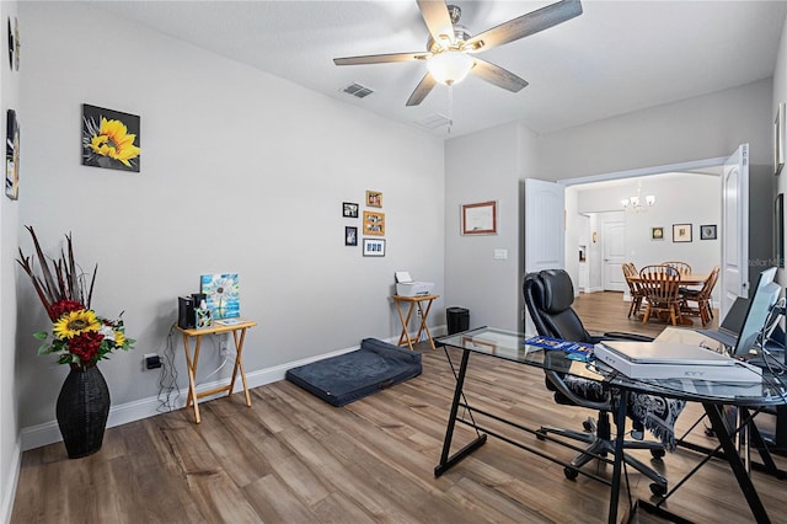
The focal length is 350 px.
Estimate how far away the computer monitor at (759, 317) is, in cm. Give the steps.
Edge pixels: (776, 267), (740, 357)
True size ≈ 38.0 cm
Size in the image = √((776 − 740)² + (357 − 267)²) = 97 px
Distance = focal length × true size ÷ size in the image = 350 × 38.0 ÷ 97 = 137.1 cm
